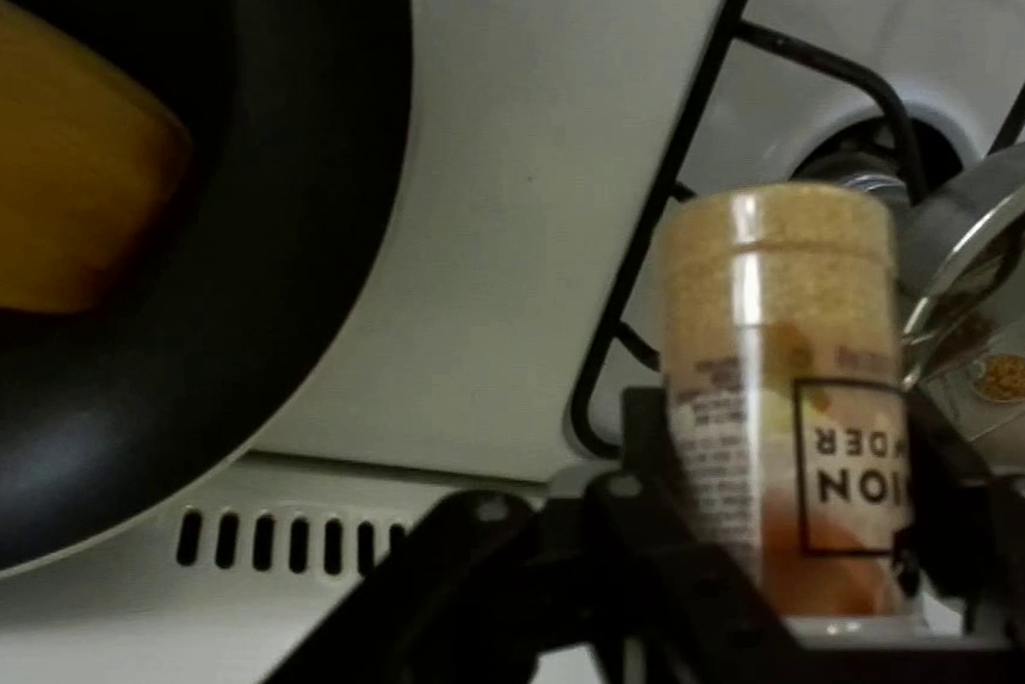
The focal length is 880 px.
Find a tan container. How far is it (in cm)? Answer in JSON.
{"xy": [780, 350], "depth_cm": 14.1}
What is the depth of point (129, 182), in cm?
22.0
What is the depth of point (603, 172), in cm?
30.3
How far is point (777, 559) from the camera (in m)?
0.13
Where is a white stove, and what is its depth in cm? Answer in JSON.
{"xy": [65, 670], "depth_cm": 23.6}
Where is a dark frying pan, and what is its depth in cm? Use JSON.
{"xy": [23, 439], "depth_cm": 23.2}
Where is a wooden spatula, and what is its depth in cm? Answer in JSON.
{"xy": [12, 151], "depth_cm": 20.5}
